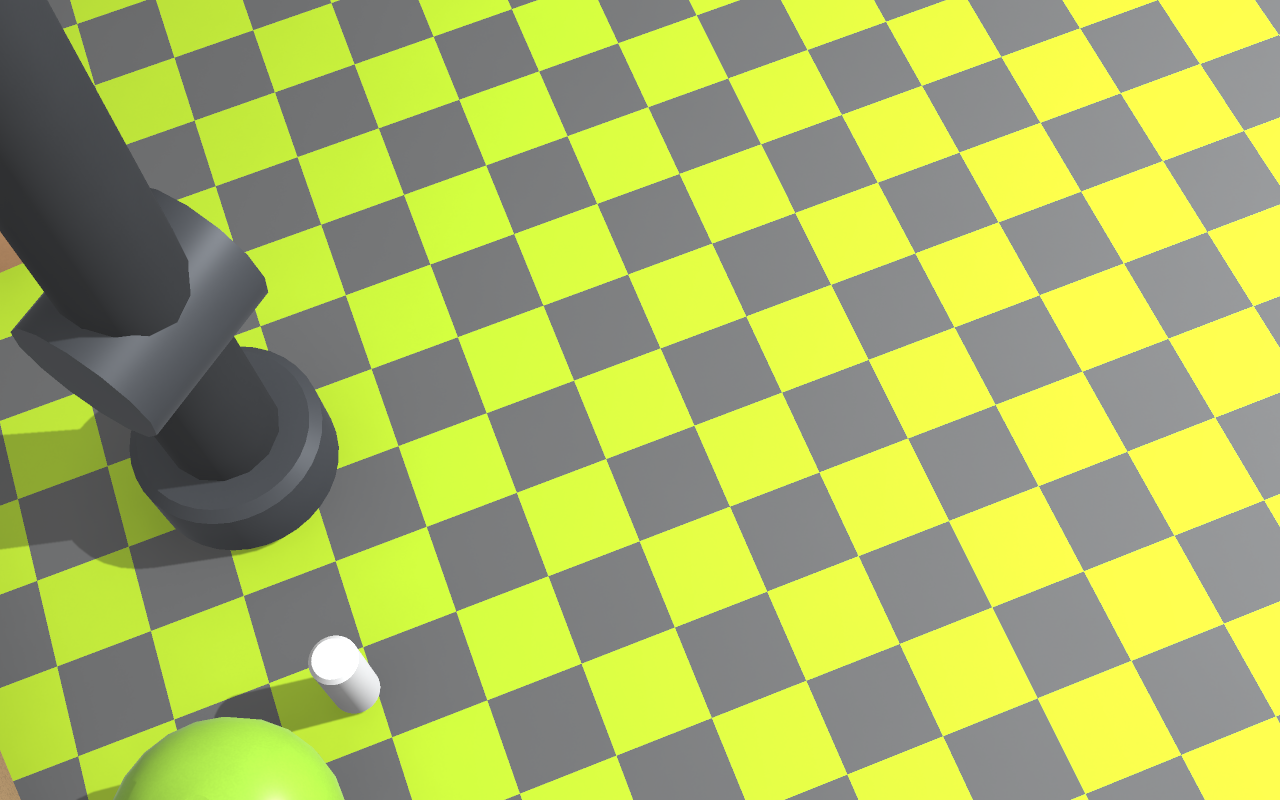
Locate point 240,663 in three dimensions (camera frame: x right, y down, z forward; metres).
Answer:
(-0.149, 0.098, 0.655)

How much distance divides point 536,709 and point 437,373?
145 mm

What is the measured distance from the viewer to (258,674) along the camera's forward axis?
2.142 ft

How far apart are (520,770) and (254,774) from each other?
4.10 inches

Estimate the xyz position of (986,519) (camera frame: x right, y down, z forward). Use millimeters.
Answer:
(130, 45, 658)

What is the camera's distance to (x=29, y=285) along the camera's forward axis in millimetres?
735

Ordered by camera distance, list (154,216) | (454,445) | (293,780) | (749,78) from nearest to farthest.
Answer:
(154,216)
(293,780)
(454,445)
(749,78)

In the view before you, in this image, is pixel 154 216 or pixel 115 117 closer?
pixel 154 216

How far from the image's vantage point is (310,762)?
583mm

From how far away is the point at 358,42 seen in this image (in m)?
0.777

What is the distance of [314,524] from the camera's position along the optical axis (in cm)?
67.8

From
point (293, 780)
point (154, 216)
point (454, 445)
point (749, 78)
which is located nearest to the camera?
point (154, 216)

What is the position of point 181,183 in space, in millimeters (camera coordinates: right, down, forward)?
(-196, -93, 752)

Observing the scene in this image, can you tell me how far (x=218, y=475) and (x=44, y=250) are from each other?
0.541 feet

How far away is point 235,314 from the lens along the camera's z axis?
57.4 centimetres

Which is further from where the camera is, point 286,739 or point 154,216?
point 286,739

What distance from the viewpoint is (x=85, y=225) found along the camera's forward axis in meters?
0.490

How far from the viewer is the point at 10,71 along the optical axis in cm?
42.8

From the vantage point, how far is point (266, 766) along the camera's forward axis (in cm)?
56.9

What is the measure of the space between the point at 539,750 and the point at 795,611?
106mm

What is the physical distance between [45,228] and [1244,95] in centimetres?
48.8

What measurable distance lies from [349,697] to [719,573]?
143mm
